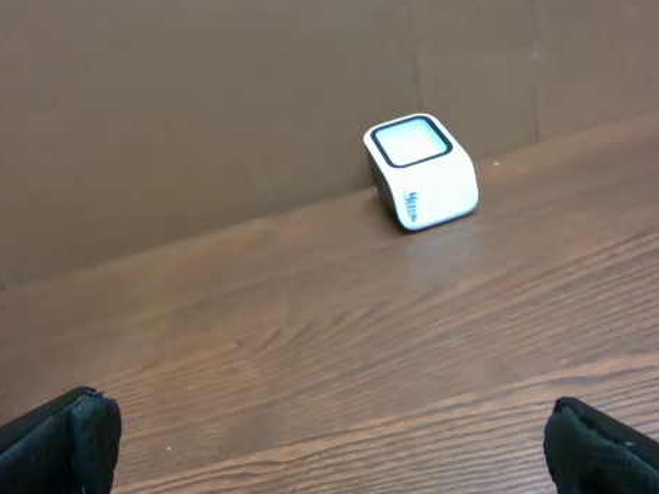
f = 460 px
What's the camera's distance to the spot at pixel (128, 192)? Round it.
63 centimeters, roughly.

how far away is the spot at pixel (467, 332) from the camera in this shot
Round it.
Close to 35 centimeters.

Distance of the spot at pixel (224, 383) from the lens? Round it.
It's about 37 centimeters away.

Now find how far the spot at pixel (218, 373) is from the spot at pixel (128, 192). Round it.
My estimate is 36 centimeters.

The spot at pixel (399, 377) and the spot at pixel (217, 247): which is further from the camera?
Looks like the spot at pixel (217, 247).

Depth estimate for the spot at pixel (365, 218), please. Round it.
It's roughly 55 centimeters from the lens.

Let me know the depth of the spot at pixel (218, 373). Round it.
Looks like 38 centimeters.

